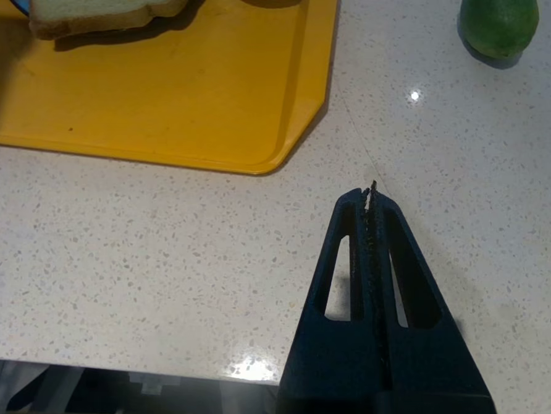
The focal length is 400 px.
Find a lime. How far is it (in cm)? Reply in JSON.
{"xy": [498, 25], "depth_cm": 35.0}
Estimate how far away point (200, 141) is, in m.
0.353
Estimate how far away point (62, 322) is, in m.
0.304
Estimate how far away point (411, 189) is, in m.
0.350
